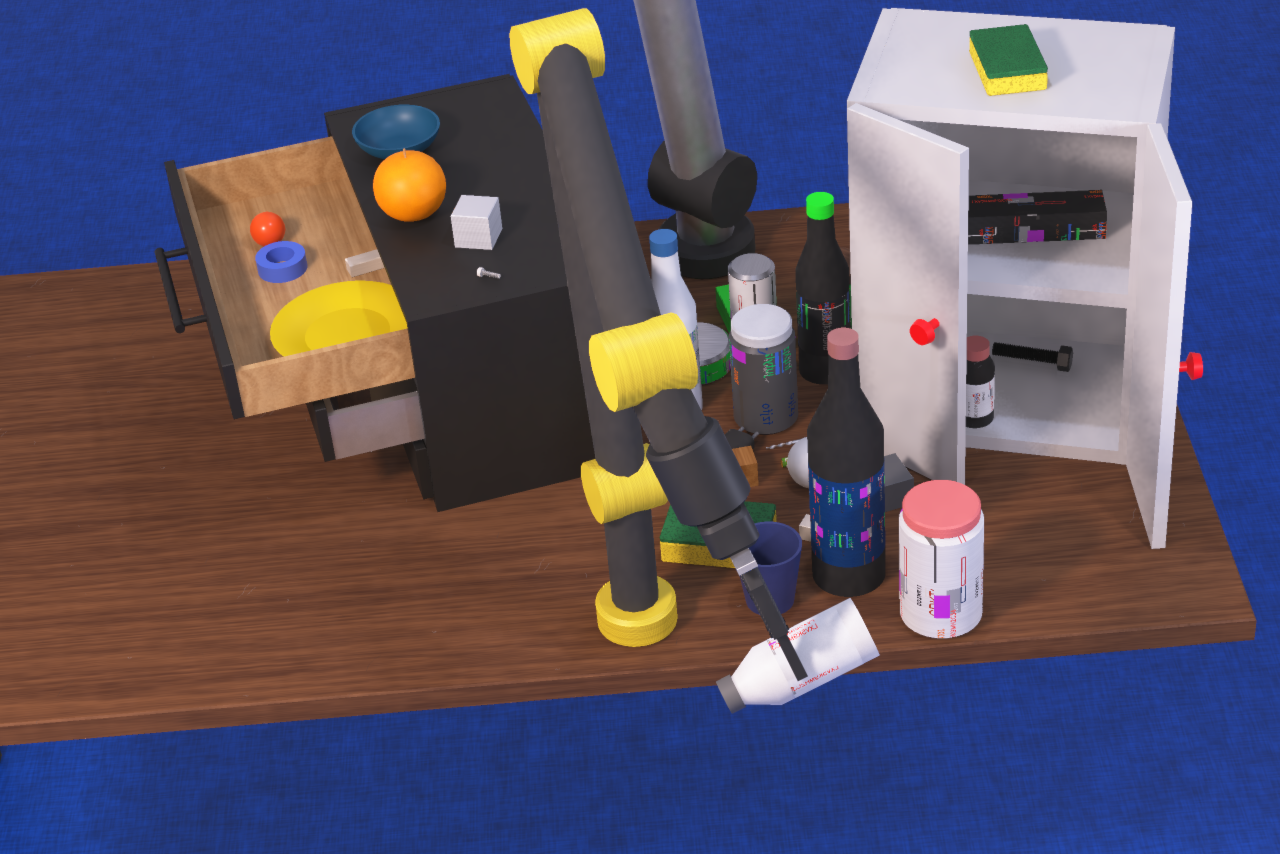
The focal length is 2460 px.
Camera-to-cube at pixel (476, 222) range, in m?
=> 2.59 m
How long would a straight line from the sponge at pixel (1008, 60) to the jar at pixel (763, 369) be, in m?
=> 0.44 m
Tell me the distance from the viewpoint to the sponge at pixel (1008, 60). I need it in m.
=> 2.46 m
How much distance separates the camera from the point at (799, 479), in m?
=> 2.63 m
distance camera the jar at pixel (763, 369)
I need it in m.
=> 2.67 m
The cube at pixel (476, 222) to the bowl at pixel (396, 130), how far, in m?
=> 0.27 m
